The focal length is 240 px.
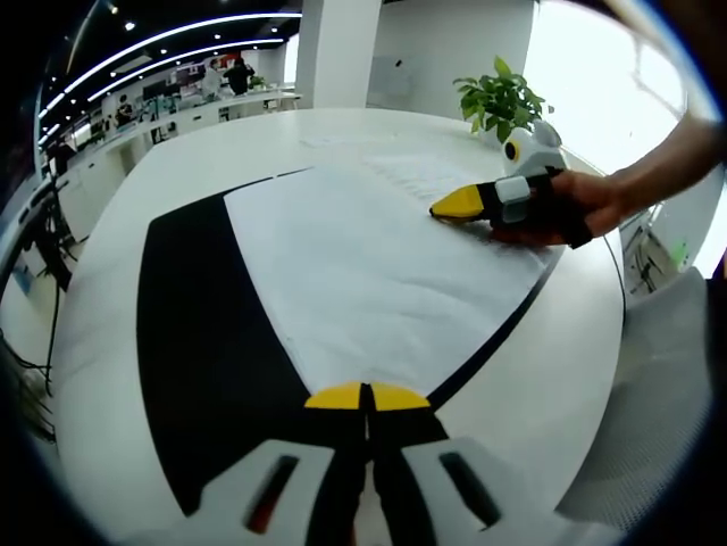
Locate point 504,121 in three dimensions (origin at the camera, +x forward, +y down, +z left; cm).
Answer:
(59.9, -52.6, -48.1)

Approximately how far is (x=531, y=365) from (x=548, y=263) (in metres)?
0.140

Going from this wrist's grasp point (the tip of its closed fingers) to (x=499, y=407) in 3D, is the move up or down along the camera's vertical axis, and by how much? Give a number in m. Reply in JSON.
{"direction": "down", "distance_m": 0.025}

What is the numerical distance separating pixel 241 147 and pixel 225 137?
6.78 inches

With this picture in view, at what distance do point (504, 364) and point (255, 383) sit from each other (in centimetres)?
16.0

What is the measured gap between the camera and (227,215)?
22.1 centimetres

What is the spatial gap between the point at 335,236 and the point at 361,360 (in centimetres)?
11.5

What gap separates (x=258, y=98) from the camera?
1750mm

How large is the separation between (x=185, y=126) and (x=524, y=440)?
247.5cm

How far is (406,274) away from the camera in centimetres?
18.1

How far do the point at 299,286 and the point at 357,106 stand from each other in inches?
124.68

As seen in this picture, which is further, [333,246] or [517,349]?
[333,246]

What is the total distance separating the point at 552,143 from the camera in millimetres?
175

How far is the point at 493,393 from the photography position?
0.402 ft

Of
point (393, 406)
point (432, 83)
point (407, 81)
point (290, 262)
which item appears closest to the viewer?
point (393, 406)

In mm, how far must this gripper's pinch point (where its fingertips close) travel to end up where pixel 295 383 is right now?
42

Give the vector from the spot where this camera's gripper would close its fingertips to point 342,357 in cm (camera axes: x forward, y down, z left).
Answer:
(1.6, -1.0, 1.7)

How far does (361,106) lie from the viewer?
2.541m

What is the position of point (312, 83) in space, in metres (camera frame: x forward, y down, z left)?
(2.013, -2.127, 0.595)

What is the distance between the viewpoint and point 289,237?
0.202m

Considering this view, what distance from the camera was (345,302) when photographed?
159 millimetres

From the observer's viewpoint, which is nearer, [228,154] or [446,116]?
[228,154]

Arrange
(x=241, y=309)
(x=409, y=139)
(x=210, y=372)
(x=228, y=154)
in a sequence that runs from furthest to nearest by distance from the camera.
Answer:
(x=409, y=139), (x=228, y=154), (x=241, y=309), (x=210, y=372)

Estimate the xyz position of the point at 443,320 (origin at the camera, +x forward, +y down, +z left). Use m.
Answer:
(0.155, 0.032, -0.053)

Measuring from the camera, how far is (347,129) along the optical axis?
1.779ft

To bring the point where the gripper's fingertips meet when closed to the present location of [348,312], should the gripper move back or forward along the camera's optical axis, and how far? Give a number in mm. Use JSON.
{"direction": "forward", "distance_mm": 38}

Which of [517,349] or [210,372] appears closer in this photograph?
[210,372]
